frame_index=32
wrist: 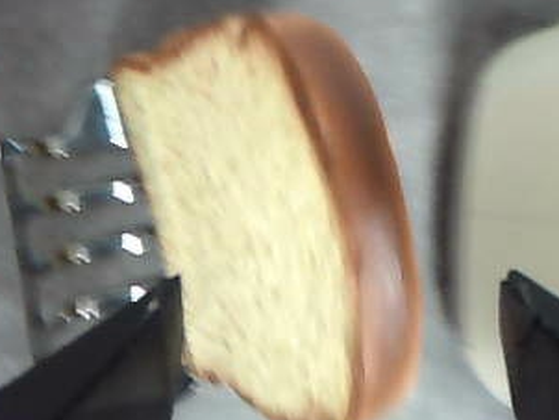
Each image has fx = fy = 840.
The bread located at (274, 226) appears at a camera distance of 0.198 m.
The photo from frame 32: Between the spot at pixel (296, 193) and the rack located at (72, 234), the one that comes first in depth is the spot at pixel (296, 193).
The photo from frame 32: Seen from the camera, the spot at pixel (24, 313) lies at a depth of 0.308 m.
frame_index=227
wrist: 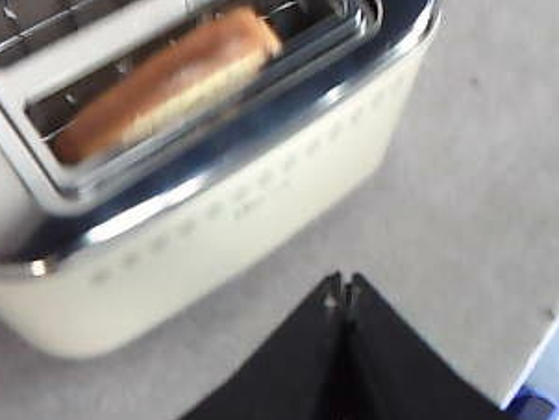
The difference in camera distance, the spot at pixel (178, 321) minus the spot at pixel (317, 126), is 0.139 m.
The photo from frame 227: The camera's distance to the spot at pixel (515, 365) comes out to 0.495 m.
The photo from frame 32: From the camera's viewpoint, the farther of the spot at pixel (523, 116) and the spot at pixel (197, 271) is the spot at pixel (523, 116).
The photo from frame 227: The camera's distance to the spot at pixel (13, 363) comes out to 0.488 m.
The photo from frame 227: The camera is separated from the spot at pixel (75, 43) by 0.354 m.
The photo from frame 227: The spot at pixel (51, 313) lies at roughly 0.373 m from the camera.
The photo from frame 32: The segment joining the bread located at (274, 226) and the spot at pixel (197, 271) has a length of 0.048 m.
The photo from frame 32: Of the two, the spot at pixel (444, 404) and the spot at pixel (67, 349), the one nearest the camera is the spot at pixel (67, 349).
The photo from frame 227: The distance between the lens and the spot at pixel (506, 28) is 0.573 m.
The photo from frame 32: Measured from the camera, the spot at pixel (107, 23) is 0.310 m away.
